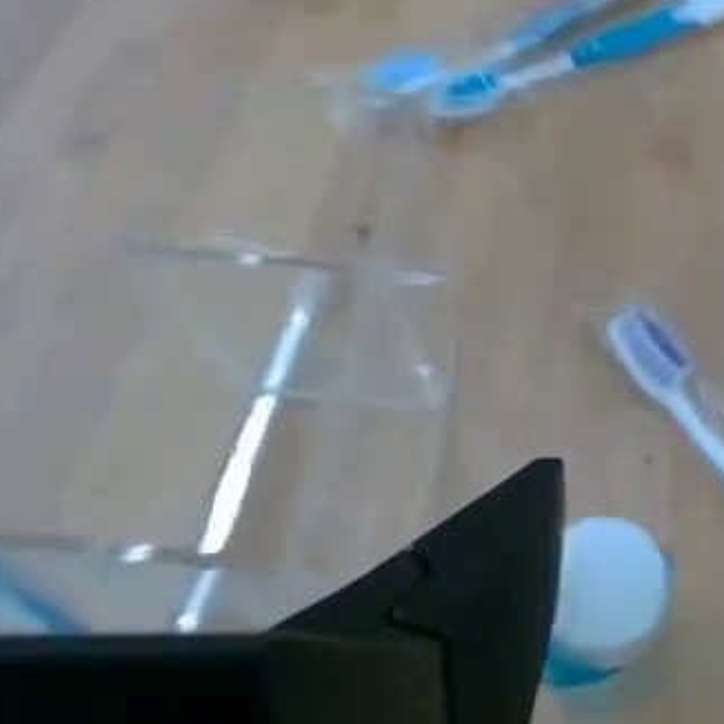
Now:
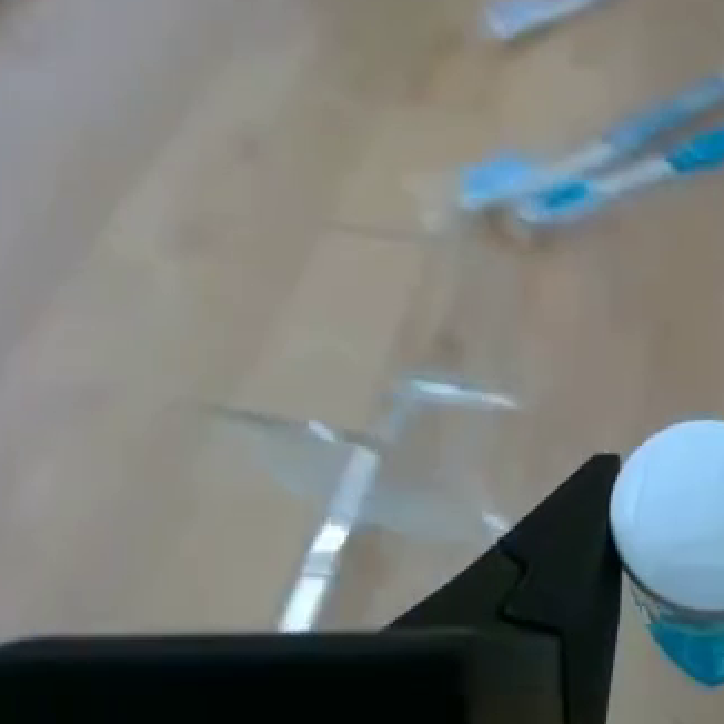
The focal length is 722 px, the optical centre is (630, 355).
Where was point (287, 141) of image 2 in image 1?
[181, 49]
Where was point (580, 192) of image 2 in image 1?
[486, 84]
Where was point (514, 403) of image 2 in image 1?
[439, 278]
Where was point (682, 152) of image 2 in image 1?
[584, 47]
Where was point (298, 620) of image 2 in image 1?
[231, 491]
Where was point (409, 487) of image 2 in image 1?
[335, 362]
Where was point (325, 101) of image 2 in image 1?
[218, 10]
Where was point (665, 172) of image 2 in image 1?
[567, 65]
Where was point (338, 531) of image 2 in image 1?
[266, 408]
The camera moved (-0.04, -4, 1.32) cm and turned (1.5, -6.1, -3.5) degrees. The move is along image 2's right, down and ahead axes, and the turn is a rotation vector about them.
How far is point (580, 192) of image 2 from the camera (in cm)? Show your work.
Same point in image 1: (486, 84)
Lens distortion: small
Corrected for the turn = (486, 84) rotated by (-1.5, 6.1, 3.5) degrees = (581, 103)
Parallax in y = 103 - 192 = -89 px
Pixels from centre = 103 - 355 = -252 px
Depth = (focal length · move down - pixels from centre · move ahead) / parallax = (722 · (-4) - (-252) · 1.32) / (-89) = (-2888 - (-332.64)) / (-89) = -2555.36 / (-89) = 28.7 cm
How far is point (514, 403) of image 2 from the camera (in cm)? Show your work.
Same point in image 1: (439, 278)
Lens distortion: small
Corrected for the turn = (439, 278) rotated by (-1.5, 6.1, 3.5) degrees = (524, 290)
Parallax in y = 290 - 403 = -113 px
Pixels from centre = 290 - 355 = -65 px
Depth = (focal length · move down - pixels from centre · move ahead) / parallax = (722 · (-4) - (-65) · 1.32) / (-113) = (-2888 - (-85.8)) / (-113) = -2802.2 / (-113) = 24.8 cm
